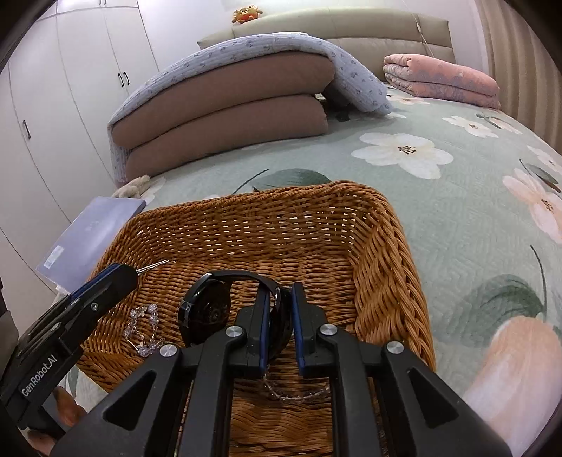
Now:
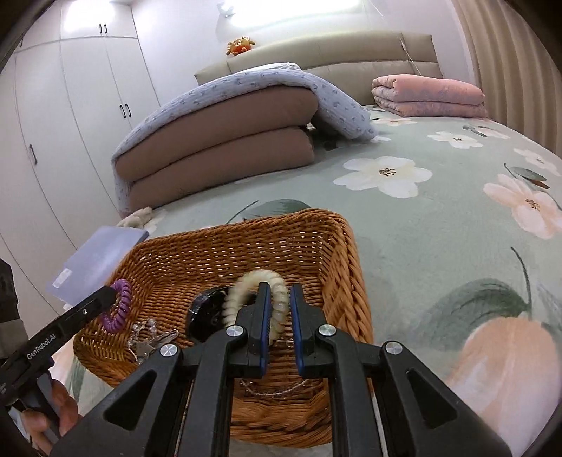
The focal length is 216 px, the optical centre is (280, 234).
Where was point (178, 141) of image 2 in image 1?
[181, 105]
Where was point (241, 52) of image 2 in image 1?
[248, 21]
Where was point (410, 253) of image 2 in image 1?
[439, 238]
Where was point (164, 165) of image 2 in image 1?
[164, 131]
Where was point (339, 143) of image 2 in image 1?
[352, 116]
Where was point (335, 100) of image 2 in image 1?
[353, 71]
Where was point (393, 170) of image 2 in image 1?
[413, 148]
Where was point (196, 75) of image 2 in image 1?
[199, 42]
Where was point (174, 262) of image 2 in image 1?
[177, 237]
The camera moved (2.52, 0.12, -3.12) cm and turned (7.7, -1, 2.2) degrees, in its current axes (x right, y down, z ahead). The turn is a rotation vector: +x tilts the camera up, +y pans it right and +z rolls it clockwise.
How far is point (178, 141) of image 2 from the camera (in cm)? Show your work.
Same point in image 1: (181, 105)
Lens distortion: too large to triangulate
Depth ≈ 48.7 cm
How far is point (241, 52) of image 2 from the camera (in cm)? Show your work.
Same point in image 1: (248, 21)
Lens distortion: too large to triangulate
Depth ≈ 117.6 cm
